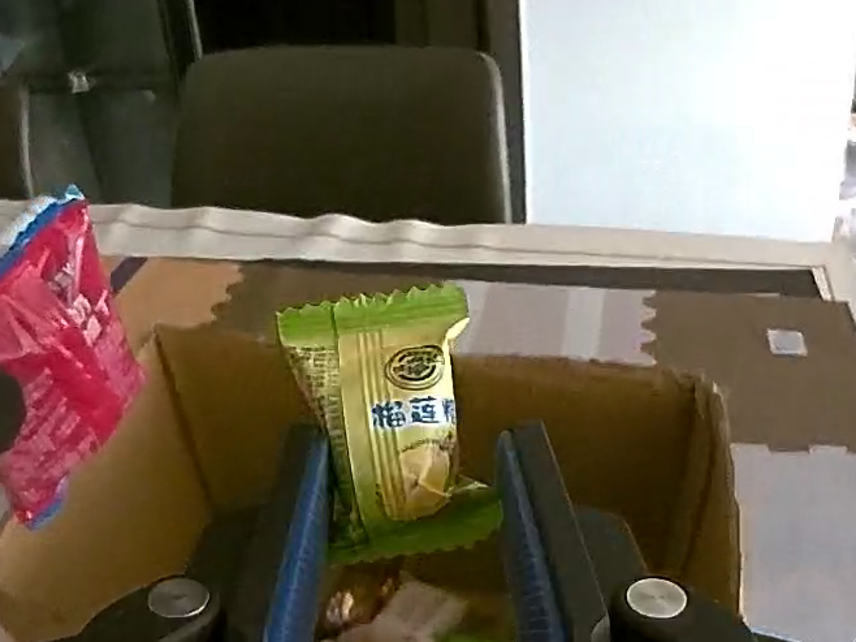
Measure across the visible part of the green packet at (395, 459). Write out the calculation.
Real size ≈ 4.0 cm
Edge pixels: (368, 296), (411, 552)
Size in the image = √((411 - 368)² + (552 - 296)²) = 260 px
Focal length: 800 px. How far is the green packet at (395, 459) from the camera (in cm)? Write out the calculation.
Distance = focal length × real size / size in the image = 800 × 4.0 / 260 = 12.3 cm
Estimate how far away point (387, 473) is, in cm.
11.5
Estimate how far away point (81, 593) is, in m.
0.27
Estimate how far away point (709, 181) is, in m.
1.40
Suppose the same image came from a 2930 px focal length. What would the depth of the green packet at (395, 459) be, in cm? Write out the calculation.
Distance = focal length × real size / size in the image = 2930 × 4.0 / 260 = 45.1 cm
